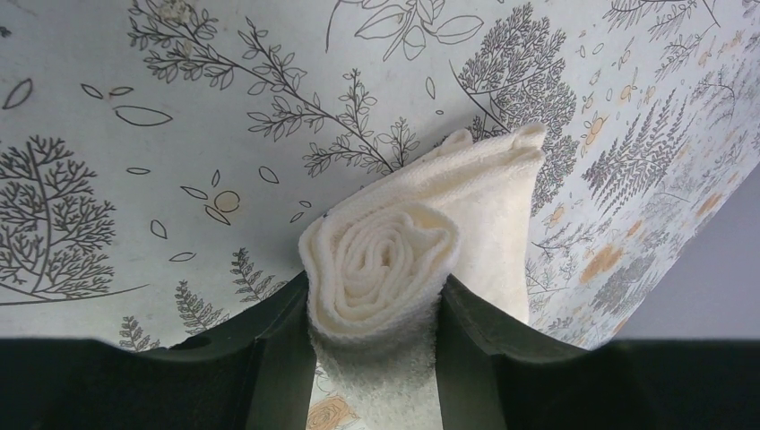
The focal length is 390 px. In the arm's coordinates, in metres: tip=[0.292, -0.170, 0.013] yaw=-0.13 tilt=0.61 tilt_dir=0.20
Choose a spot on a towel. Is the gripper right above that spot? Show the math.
Towel: at (431, 224)
Where the gripper would land: (358, 251)
Offset right in the image ≈ 0.018 m
Offset up in the image ≈ 0.022 m
Image right, in the arm's axes = (cos(yaw), sin(yaw)) = (cos(-0.13), sin(-0.13)) = (0.992, -0.130)
Image up, in the arm's axes = (-sin(yaw), cos(yaw)) = (0.130, 0.992)
Move = offset right × image right + offset up × image up = 0.018 × (0.992, -0.130) + 0.022 × (0.130, 0.992) = (0.021, 0.019) m
New position = tip + move = (0.292, -0.170) + (0.021, 0.019) = (0.313, -0.151) m
Length of the move = √(0.021² + 0.019²) = 0.028 m
Lined up (within 0.02 m)? 0.028 ≥ 0.02, so no
